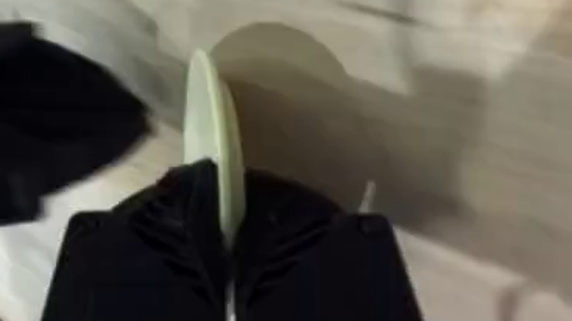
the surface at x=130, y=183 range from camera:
32 cm
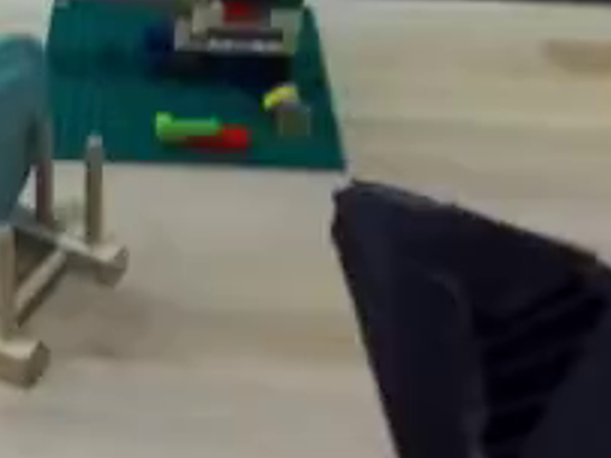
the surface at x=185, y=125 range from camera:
55 cm
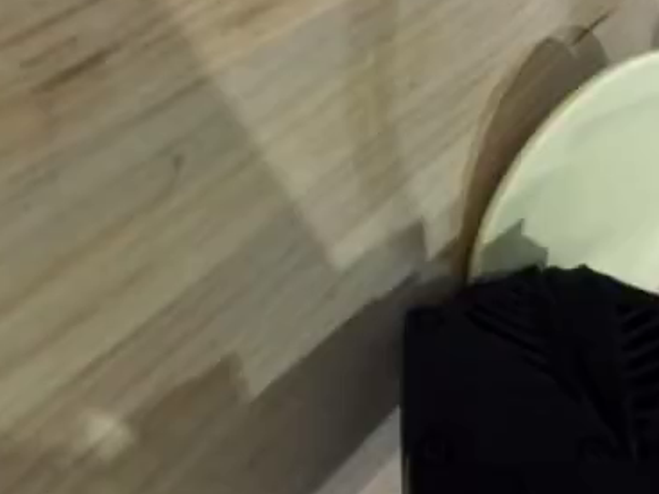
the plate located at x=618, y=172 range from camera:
19 cm
